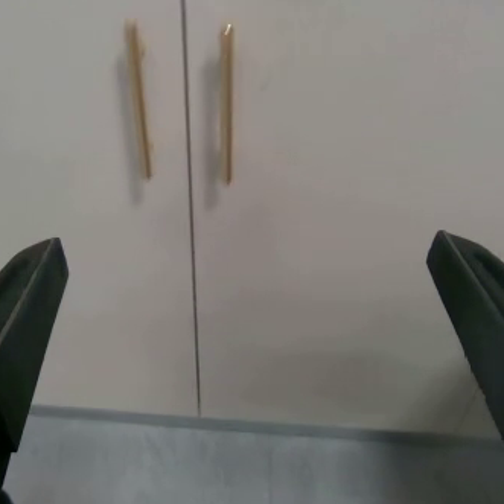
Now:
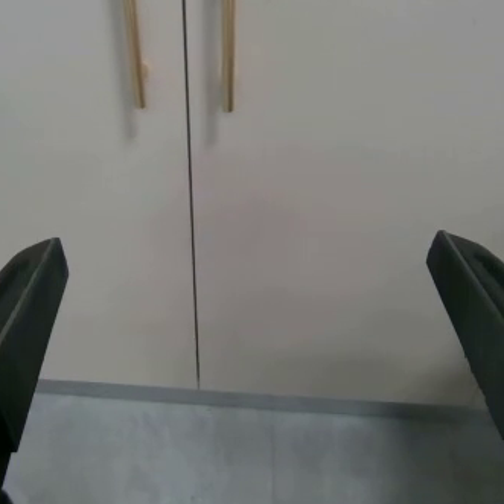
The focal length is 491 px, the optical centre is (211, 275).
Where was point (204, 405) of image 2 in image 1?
[205, 429]
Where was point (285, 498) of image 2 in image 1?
out of view
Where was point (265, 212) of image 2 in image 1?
[262, 262]
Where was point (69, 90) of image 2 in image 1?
[80, 157]
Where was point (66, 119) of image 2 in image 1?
[77, 181]
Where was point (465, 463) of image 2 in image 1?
[452, 485]
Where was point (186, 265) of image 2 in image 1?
[188, 308]
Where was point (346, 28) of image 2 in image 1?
[334, 108]
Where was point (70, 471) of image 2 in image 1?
[79, 493]
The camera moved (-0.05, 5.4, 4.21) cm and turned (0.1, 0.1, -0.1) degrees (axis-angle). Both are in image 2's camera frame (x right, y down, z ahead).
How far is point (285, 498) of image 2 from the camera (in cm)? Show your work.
In image 1: out of view, so can't triangulate
Depth by eye ≈ 71.6 cm
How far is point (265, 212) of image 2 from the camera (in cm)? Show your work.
In image 1: (262, 262)
Lens distortion: small
Corrected for the turn = (262, 262) rotated by (-0.1, -0.1, 0.1) degrees = (261, 263)
Shift in y = 263 − 212 = 51 px
Pixels from centre = 263 − 275 = -12 px
Depth = (focal length × move down − pixels from centre × move ahead) ÷ shift = (491 × 5.4 − (-12) × 4.21) ÷ 51 = (2651.4 − (-50.52)) ÷ 51 = 2701.92 ÷ 51 = 53.0 cm
